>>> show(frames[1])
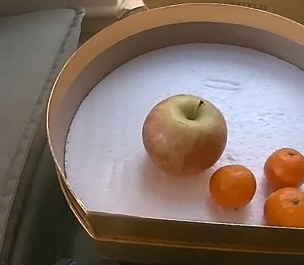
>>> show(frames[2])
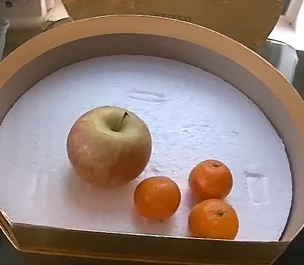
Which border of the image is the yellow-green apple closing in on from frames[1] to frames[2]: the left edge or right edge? left edge
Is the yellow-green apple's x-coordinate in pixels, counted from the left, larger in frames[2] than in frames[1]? no
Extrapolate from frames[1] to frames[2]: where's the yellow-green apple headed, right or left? left
